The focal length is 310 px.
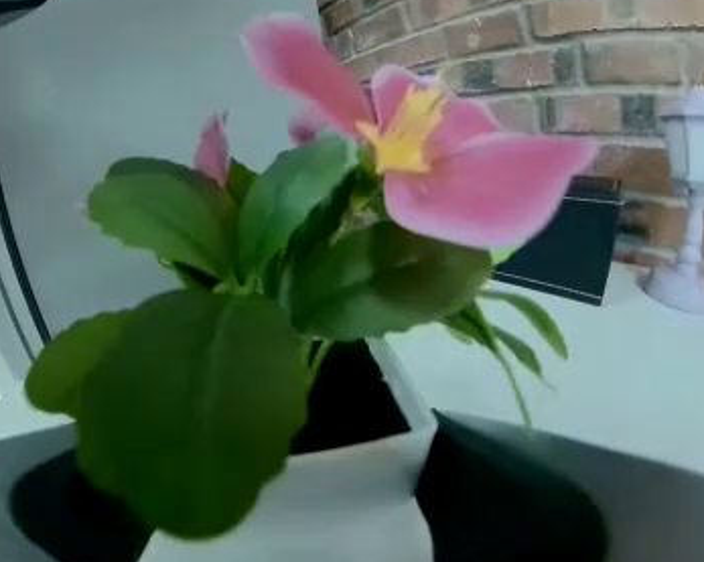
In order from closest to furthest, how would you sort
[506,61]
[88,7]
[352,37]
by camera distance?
1. [88,7]
2. [506,61]
3. [352,37]

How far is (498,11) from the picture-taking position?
30.8 cm

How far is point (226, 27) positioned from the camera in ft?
1.025

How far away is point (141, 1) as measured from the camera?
0.732ft

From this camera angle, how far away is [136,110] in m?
0.266

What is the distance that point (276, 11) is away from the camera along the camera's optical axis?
0.358m

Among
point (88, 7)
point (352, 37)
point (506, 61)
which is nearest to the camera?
point (88, 7)

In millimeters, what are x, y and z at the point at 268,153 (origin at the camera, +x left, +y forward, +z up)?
(119, 419, 191)

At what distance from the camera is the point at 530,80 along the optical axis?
32.7 centimetres

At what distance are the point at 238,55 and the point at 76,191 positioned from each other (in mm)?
282

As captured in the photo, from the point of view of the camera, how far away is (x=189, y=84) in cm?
30.3

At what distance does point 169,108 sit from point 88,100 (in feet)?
0.319

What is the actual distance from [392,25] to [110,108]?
1.441 ft

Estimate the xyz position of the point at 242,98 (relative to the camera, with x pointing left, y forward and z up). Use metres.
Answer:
(0.144, 0.362, 0.254)

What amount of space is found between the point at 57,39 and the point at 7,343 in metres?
0.348

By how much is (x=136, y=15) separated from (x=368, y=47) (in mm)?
374

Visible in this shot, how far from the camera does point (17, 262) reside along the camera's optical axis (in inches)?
8.12

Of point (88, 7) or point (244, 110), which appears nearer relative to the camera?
point (88, 7)

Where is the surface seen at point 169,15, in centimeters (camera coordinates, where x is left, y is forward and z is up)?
(21.1, 25.4, 33.1)

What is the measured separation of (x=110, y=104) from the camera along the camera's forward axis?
0.792ft

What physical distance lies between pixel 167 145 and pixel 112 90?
93 millimetres

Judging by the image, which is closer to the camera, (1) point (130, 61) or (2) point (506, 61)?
(1) point (130, 61)

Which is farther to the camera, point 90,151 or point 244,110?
point 244,110
